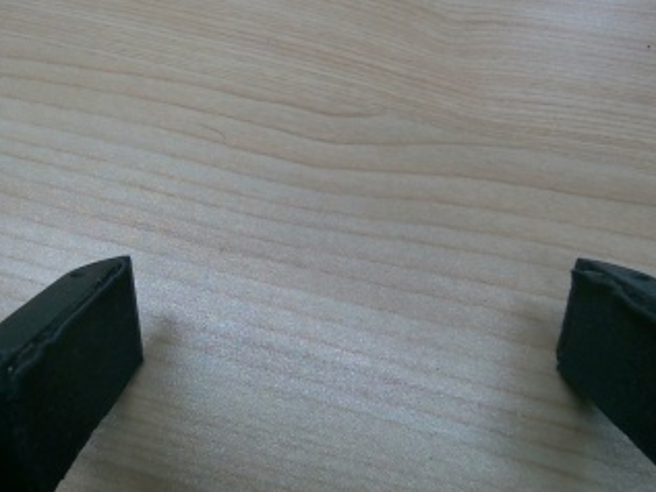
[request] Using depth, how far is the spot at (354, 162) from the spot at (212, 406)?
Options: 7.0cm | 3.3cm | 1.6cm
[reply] 7.0cm
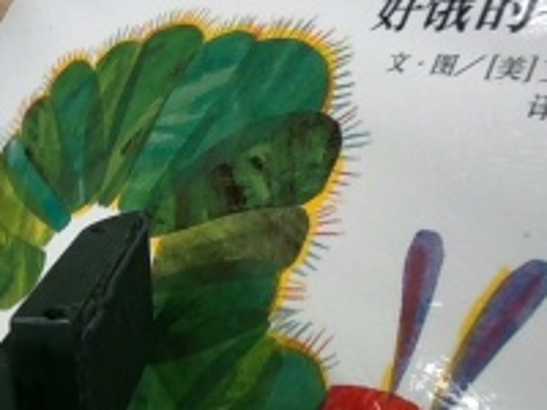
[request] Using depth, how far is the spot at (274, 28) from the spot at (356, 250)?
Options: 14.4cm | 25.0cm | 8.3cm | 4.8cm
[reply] 4.8cm
